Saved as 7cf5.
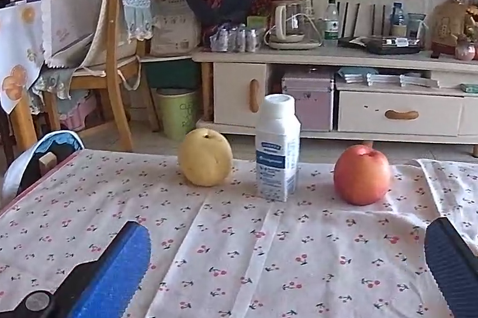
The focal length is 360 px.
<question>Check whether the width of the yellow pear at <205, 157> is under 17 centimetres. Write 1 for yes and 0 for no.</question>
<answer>1</answer>
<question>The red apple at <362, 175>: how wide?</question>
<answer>8 centimetres</answer>
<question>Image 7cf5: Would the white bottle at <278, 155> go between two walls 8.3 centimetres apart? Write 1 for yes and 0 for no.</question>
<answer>1</answer>
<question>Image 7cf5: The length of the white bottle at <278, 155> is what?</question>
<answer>14 centimetres</answer>
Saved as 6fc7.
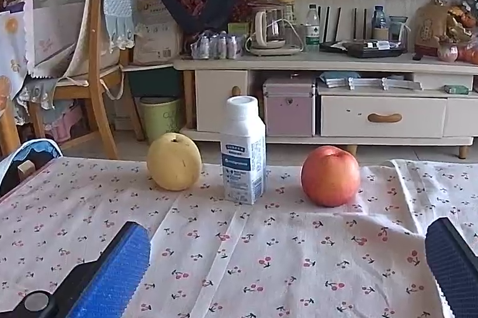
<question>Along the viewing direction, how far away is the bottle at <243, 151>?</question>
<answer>44 centimetres</answer>
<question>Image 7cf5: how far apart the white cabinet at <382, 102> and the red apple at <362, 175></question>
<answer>110 centimetres</answer>
